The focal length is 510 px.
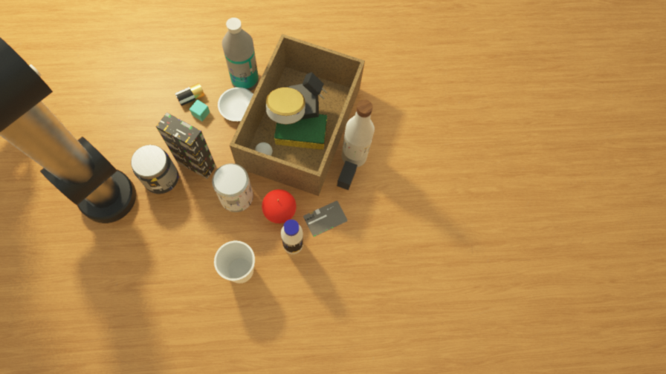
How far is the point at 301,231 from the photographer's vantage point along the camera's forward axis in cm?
102.3

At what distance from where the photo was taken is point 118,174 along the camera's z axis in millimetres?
1119

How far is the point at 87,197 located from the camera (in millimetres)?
1029

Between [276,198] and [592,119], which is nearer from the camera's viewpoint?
[276,198]

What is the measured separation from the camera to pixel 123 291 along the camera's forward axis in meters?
1.07

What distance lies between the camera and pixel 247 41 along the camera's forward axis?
110.3 cm

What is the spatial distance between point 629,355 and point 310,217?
2.395 ft

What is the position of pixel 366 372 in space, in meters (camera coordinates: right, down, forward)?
(0.068, 0.374, 1.034)

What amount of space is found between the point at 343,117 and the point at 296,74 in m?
0.23

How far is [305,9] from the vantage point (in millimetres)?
1343

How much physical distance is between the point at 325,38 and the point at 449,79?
33.0 centimetres

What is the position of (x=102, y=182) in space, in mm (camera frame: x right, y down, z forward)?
(-448, -8, 997)

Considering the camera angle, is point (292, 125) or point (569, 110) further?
point (569, 110)

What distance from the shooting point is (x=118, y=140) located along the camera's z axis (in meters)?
1.19

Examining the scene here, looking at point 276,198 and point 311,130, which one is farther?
point 311,130

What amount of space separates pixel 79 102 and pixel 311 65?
0.55 meters

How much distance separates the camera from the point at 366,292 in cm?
109.0
